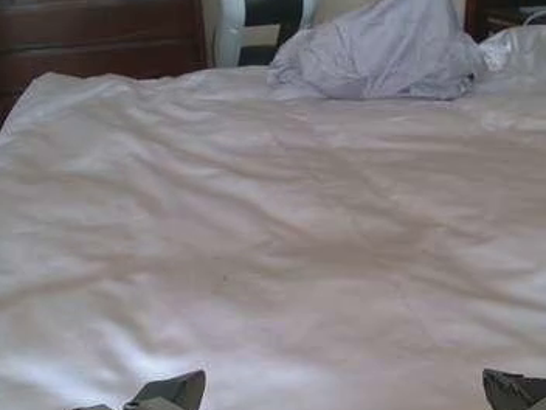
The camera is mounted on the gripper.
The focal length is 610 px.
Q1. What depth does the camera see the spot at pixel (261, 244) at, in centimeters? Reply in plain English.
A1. Looking through the camera, the spot at pixel (261, 244) is about 62.1 cm away.

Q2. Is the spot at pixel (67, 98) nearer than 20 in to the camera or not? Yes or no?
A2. no

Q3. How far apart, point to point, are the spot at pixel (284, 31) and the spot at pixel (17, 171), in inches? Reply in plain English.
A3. The distance separating the spot at pixel (284, 31) and the spot at pixel (17, 171) is roughly 43.2 in.

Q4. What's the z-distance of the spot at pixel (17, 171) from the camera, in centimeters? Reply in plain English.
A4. In this image, the depth of the spot at pixel (17, 171) is roughly 88.0 cm.

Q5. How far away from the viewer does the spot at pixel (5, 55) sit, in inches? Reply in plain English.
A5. The camera sees the spot at pixel (5, 55) at a depth of 105.3 in.

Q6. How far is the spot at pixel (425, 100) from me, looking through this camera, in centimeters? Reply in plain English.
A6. The spot at pixel (425, 100) is at a depth of 115.2 cm.

